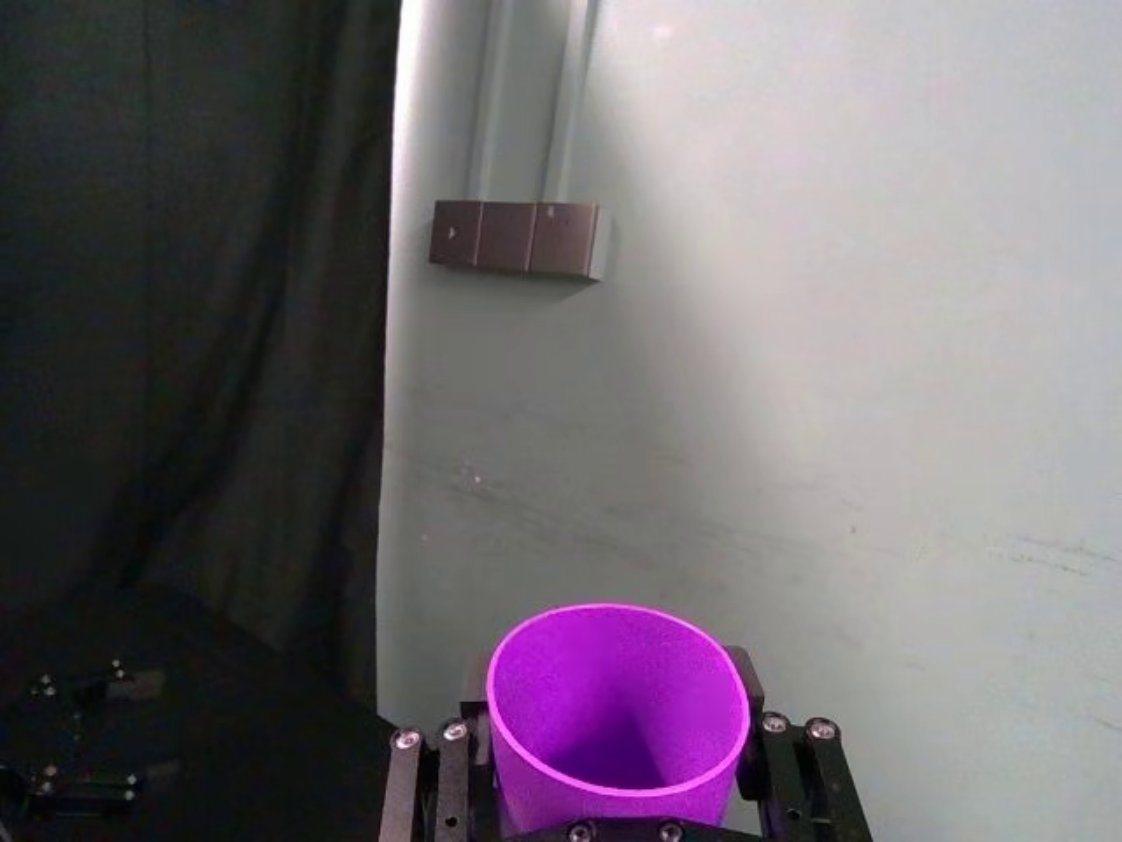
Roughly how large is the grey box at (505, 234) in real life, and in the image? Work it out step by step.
True size ≈ 8.8 cm
Edges: (501, 270), (509, 202)
Size in pixels = sqrt((509 - 501)^2 + (270 - 202)^2) = 68 px
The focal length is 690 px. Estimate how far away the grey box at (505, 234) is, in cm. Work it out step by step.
Depth = focal length * true size / size in pixels = 690 * 8.8 / 68 = 89.3 cm
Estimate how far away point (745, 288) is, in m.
0.763
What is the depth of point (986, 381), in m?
0.642
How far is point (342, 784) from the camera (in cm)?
58.0
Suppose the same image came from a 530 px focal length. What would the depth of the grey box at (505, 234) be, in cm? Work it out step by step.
Depth = focal length * true size / size in pixels = 530 * 8.8 / 68 = 68.6 cm
